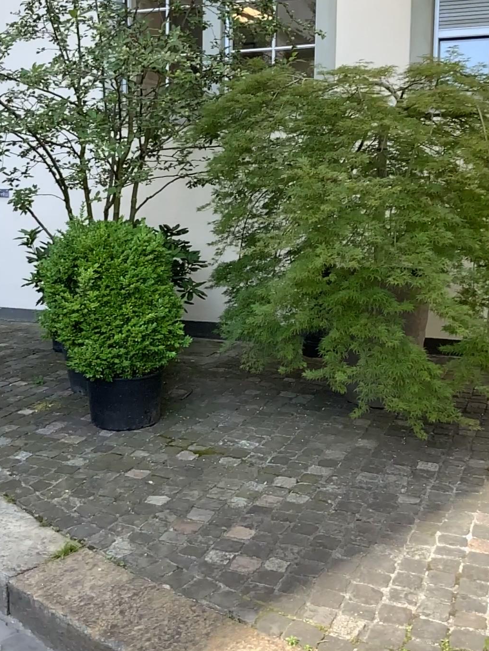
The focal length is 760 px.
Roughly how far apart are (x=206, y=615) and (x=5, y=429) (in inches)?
77.7

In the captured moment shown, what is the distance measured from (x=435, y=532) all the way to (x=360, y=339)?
118 centimetres

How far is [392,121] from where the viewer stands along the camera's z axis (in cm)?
347

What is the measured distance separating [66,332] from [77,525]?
3.90 feet

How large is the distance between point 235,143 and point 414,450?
1721mm

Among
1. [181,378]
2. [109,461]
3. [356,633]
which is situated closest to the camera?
[356,633]

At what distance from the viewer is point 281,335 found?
4.03m

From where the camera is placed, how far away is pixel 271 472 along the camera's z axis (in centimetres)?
339

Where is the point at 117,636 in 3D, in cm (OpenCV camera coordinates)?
(-36, 89, 224)

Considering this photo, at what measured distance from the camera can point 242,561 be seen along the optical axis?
8.60 feet

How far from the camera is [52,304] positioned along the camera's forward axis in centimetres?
381

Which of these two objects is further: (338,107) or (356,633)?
(338,107)

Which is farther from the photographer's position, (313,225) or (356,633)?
(313,225)

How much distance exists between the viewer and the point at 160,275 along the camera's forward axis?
3.97 metres

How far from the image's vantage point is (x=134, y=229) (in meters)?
3.97

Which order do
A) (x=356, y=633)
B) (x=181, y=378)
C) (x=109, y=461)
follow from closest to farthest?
(x=356, y=633)
(x=109, y=461)
(x=181, y=378)

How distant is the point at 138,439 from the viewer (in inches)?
149

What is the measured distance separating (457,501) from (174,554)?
1.16 m

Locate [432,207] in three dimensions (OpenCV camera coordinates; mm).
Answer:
(876, -552, 3538)

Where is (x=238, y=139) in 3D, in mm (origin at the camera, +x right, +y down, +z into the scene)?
(-29, -923, 3738)

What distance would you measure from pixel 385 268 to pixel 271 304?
65 centimetres

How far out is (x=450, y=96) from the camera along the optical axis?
3.56m
